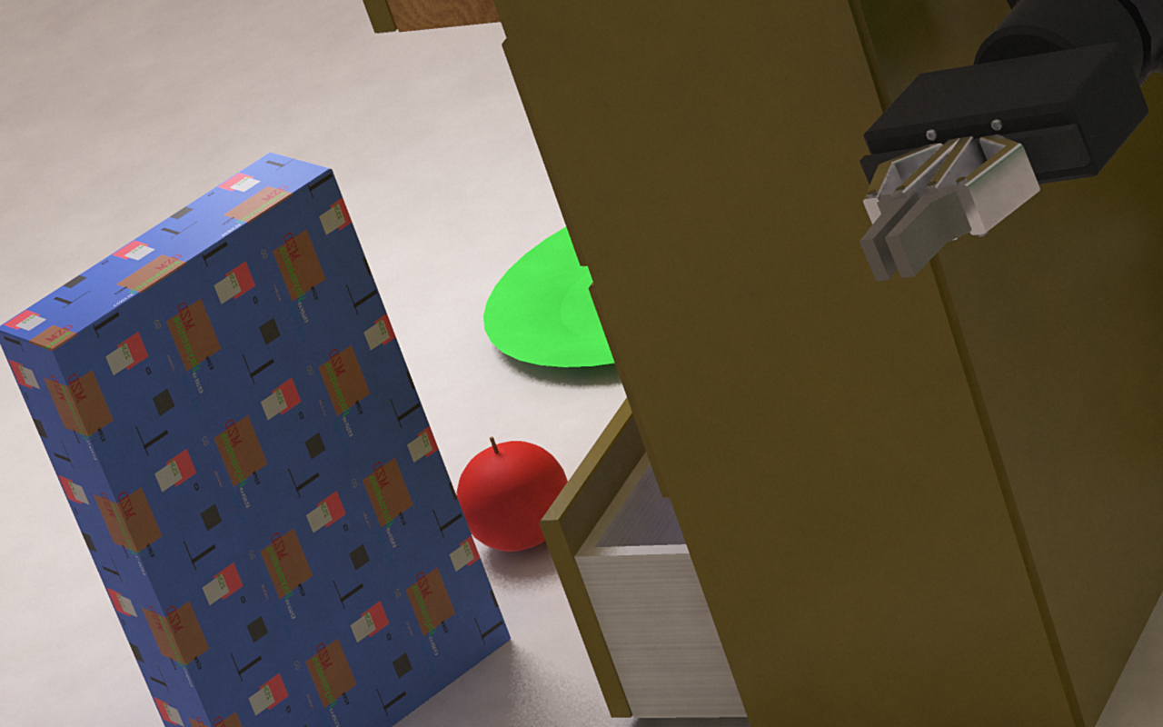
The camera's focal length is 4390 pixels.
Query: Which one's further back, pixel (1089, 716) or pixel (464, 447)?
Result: pixel (464, 447)
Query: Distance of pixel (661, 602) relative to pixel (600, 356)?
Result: 0.42 m
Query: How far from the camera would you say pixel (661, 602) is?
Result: 2.24 m
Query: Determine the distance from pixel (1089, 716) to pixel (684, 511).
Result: 0.22 m
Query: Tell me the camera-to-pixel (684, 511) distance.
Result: 2.18 m
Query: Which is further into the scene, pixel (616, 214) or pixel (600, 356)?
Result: pixel (600, 356)
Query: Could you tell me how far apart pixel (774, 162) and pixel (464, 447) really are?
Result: 0.62 m
